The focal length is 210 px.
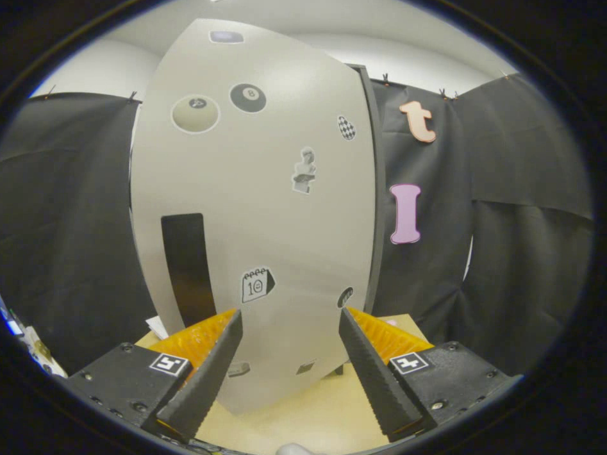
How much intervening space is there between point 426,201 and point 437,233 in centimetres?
19.5

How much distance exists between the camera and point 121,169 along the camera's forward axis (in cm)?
70.8

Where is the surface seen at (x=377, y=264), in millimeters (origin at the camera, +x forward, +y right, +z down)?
(391, 149, 85)

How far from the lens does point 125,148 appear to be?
707 millimetres

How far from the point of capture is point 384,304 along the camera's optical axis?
98.0 cm

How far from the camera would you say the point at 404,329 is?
0.727 m

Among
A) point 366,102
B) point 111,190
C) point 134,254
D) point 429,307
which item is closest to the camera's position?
point 366,102

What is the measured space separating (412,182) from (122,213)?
145.2 cm

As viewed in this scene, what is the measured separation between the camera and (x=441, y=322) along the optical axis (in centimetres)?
93.6

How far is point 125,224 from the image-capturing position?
759 mm

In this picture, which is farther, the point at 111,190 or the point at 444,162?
the point at 444,162

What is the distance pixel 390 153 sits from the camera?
867 millimetres

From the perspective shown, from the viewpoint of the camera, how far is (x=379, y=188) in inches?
14.28

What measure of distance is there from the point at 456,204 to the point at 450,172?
0.631 feet

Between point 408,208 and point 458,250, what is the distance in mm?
424

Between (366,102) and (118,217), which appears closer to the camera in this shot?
(366,102)

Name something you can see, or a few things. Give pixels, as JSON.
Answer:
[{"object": "black vertical handle strip", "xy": [184, 267]}]

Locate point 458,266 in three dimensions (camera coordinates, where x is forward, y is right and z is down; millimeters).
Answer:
(883, 875, 237)
